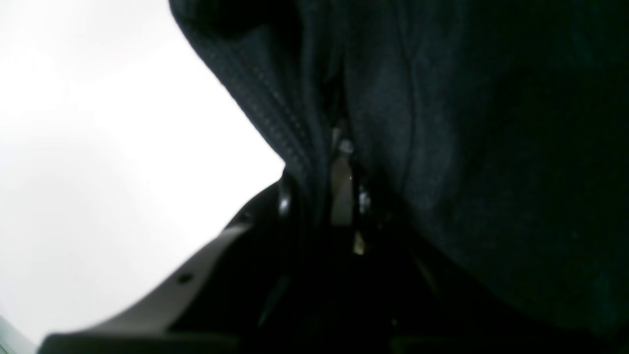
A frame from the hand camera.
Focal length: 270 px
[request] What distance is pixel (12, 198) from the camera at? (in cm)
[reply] 23.1
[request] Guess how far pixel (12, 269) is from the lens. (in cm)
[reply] 27.7
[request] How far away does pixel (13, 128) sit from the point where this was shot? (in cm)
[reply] 19.9
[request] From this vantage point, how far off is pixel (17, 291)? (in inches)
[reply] 11.5
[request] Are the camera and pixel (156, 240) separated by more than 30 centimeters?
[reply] No.
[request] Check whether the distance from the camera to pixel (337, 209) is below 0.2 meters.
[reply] Yes.
